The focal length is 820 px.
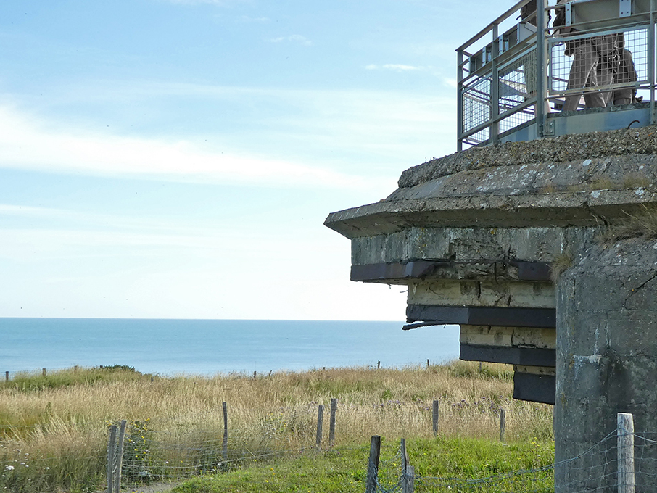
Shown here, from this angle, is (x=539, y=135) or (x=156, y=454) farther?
(x=156, y=454)

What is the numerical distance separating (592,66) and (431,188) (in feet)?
4.91

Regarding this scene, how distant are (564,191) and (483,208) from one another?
546 millimetres

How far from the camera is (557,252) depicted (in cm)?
539

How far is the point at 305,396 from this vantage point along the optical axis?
23.7 m

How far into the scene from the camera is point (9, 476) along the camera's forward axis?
43.7 ft

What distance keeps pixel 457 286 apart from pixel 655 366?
1.92 m

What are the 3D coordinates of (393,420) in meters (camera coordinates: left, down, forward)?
(-1.41, 3.76, 17.56)

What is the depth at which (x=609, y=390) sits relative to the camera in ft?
15.3

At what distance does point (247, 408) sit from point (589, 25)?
49.4 feet

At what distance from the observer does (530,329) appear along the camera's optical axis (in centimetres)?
613

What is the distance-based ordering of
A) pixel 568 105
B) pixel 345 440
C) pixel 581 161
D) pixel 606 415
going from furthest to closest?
pixel 345 440, pixel 568 105, pixel 581 161, pixel 606 415

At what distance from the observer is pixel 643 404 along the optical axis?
4.53m

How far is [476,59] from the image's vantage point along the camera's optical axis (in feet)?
25.3

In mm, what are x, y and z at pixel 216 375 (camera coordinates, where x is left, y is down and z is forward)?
(4438, 5146, 32480)

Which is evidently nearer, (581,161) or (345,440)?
(581,161)

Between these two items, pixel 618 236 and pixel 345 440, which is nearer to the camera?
pixel 618 236

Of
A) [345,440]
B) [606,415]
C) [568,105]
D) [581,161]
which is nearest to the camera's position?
[606,415]

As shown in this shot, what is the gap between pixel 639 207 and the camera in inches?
194

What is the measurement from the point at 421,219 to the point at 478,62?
2.34m

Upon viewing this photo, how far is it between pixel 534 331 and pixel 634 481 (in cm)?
232

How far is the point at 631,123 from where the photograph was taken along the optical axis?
571 centimetres

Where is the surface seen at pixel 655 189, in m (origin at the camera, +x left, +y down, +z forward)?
(-1.97, -0.34, 4.94)
